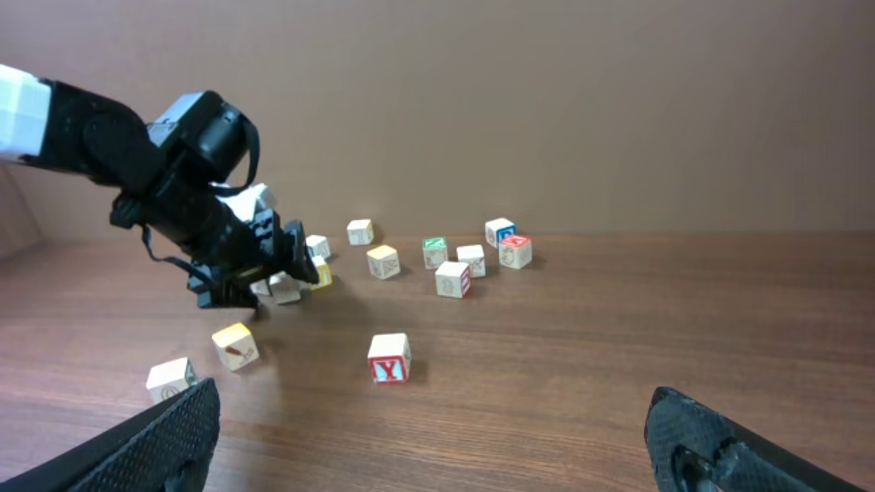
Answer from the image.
[request] To pick up the cube at x=390, y=347, how wide is it across, in mm? A rough figure will do.
[reply] 36 millimetres
[request] I'd like the distance from the camera to the cube at x=390, y=347. Answer in mm. A rough figure will do.
[reply] 382 millimetres
